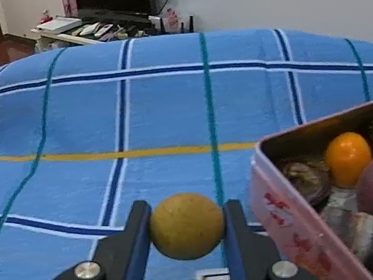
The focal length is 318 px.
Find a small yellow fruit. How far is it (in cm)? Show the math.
Position in the image: (187, 226)
Endpoints: (186, 192), (186, 260)
Size in the image = 260 - 192 = 68 px
Physical size ~ 2.4 cm
Depth = focal length * physical size / size in the image = 318 * 2.4 / 68 = 11.2 cm
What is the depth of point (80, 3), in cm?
200.7
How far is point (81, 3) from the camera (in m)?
2.004
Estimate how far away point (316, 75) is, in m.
0.282
